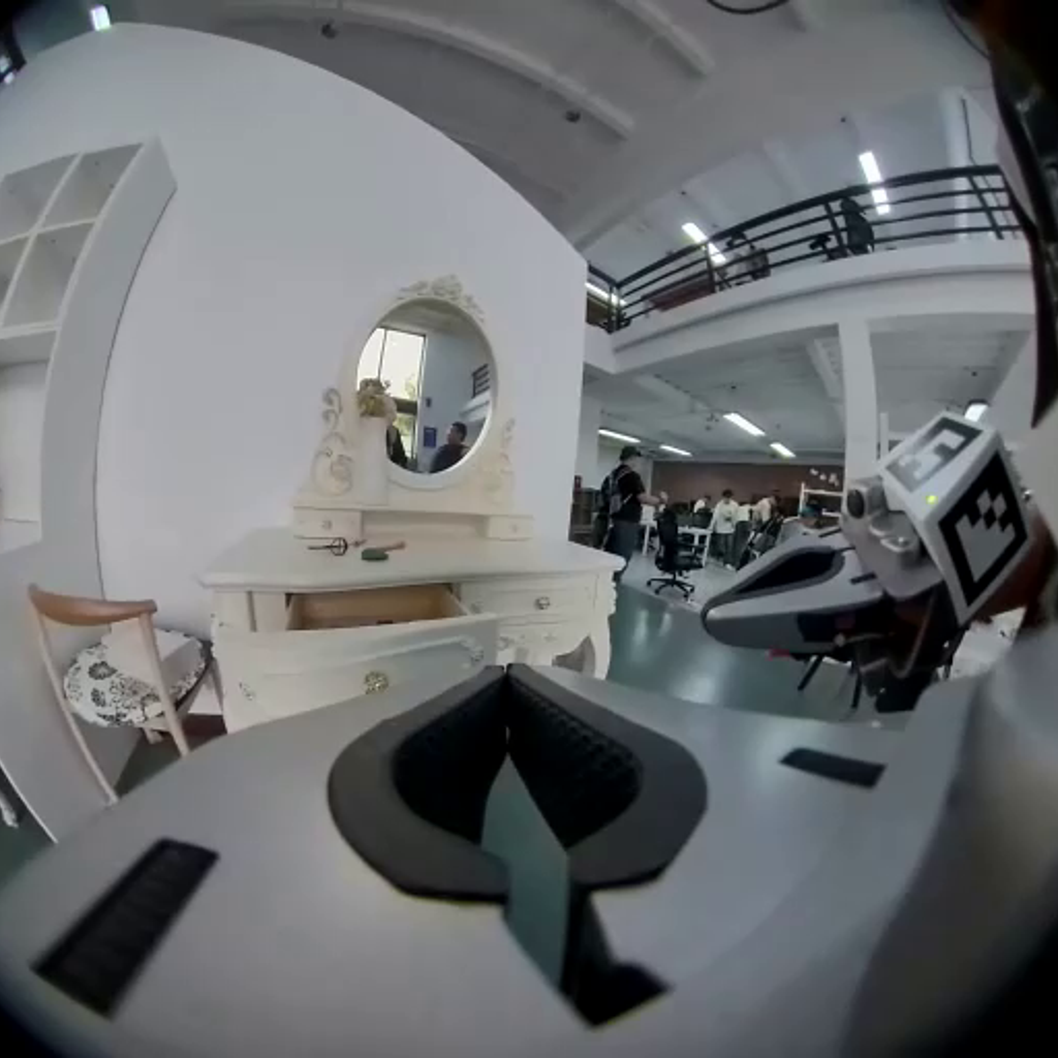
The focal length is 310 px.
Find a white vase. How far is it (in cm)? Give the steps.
Position in the image: (372, 453)
Endpoints: (370, 418), (370, 503)
Size in the image = 503 - 418 = 85 px
Real size ≈ 23.0 cm
Distance from the camera = focal length · real size / size in the image = 310 · 23.0 / 85 = 83.9 cm
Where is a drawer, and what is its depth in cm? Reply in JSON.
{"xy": [546, 596], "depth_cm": 74.3}
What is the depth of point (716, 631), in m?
0.158
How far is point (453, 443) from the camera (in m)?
1.034
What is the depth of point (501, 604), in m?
0.696
